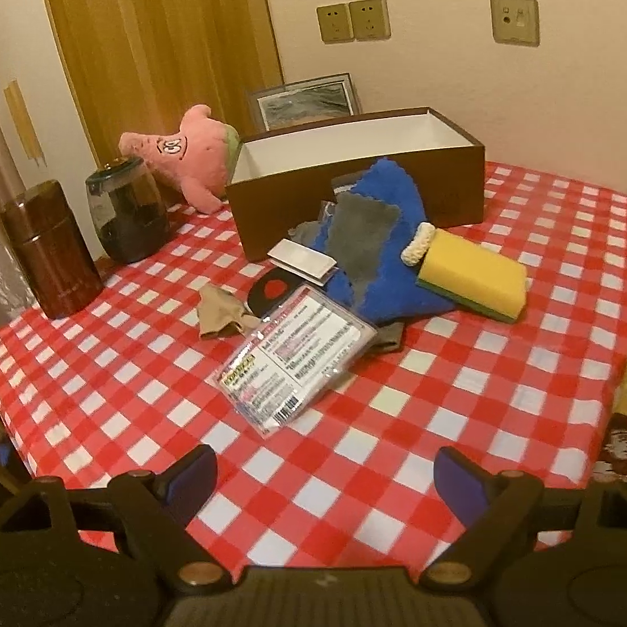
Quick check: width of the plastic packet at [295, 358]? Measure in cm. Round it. 14 cm
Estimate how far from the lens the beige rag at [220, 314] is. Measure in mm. 452 mm
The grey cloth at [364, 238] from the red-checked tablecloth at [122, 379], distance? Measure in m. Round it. 0.31 m
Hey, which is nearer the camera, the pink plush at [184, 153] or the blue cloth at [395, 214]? The blue cloth
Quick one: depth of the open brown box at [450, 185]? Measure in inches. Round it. 20 in
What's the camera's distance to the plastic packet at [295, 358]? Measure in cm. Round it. 39 cm
